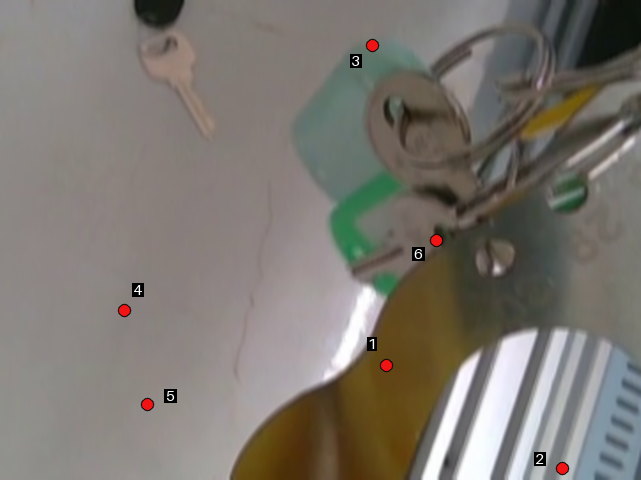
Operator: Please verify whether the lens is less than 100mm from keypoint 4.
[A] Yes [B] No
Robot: B
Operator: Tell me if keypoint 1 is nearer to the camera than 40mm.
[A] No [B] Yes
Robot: A
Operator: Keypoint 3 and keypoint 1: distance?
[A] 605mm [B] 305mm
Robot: B
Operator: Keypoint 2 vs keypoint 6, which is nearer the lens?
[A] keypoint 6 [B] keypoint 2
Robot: A
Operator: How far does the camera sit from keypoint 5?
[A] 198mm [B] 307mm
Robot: B
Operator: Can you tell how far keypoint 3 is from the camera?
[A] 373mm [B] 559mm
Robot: A
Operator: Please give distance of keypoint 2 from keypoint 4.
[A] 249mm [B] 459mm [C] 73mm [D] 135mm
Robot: A
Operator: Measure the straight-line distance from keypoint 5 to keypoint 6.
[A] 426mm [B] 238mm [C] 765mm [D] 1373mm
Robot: B
